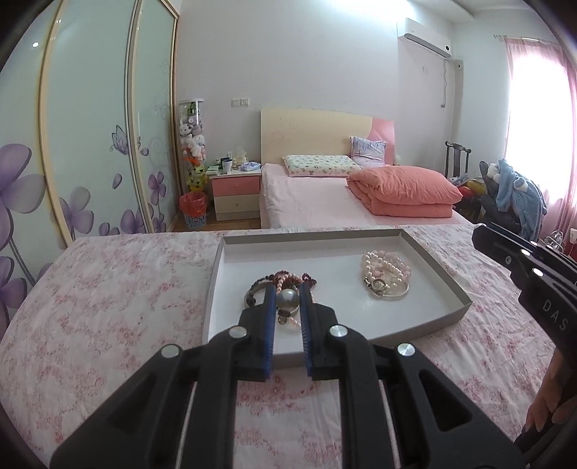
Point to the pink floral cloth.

(108, 289)

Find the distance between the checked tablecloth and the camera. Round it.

not visible

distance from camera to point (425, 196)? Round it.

1.1 m

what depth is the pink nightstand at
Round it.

1.9 m

